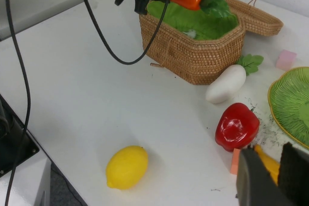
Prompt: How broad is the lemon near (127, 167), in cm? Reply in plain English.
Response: The width across the lemon near (127, 167) works out to 7.5 cm.

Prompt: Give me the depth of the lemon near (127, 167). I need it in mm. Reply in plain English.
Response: The camera sees the lemon near (127, 167) at a depth of 484 mm.

